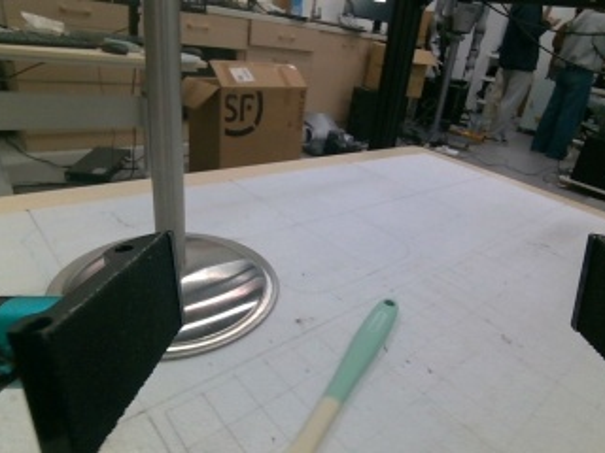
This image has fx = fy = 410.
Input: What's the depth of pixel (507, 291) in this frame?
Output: Approx. 34.0 cm.
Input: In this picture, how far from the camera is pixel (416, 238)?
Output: Approx. 41.7 cm.
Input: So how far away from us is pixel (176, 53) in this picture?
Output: Approx. 23.7 cm.
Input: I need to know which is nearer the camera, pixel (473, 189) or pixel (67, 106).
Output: Pixel (473, 189).
